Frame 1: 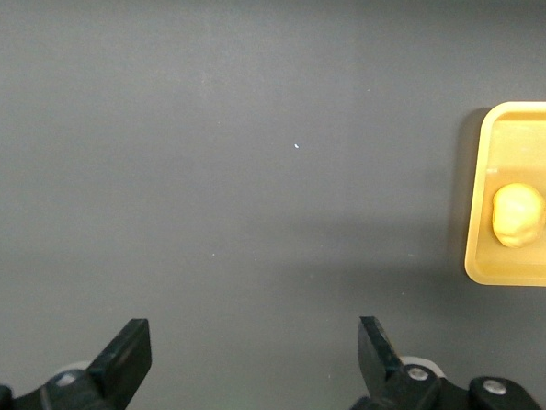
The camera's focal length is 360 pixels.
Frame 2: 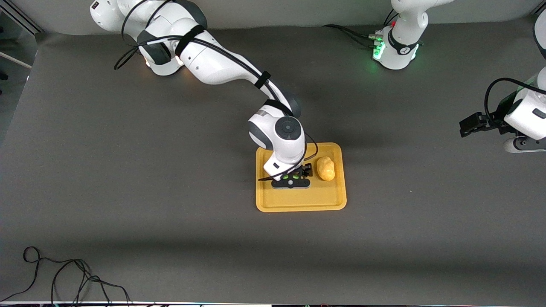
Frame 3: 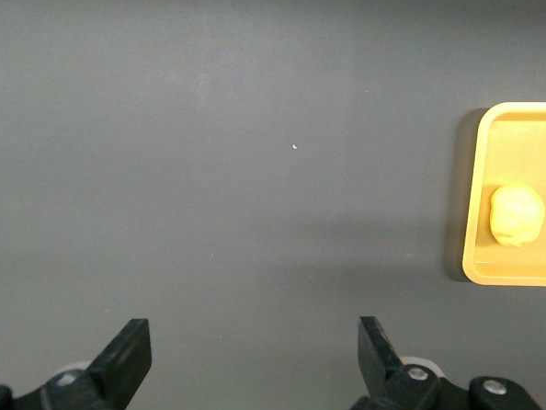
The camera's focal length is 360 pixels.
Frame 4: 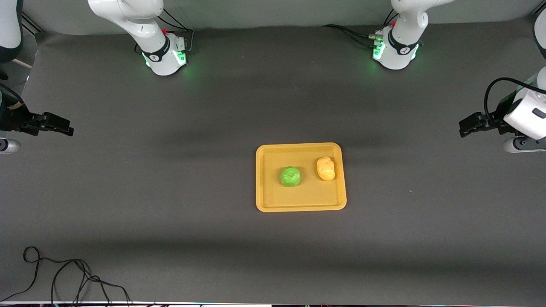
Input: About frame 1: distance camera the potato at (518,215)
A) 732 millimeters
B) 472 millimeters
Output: B)
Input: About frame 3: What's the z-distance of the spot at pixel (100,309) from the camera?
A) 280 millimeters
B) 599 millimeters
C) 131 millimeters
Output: B)
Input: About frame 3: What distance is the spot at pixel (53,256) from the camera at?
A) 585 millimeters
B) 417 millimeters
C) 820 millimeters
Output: A)
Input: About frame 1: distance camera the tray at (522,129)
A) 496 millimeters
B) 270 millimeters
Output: A)
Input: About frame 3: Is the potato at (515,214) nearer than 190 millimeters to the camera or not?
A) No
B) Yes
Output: A)
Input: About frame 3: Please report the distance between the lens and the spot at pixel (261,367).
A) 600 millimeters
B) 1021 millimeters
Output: A)
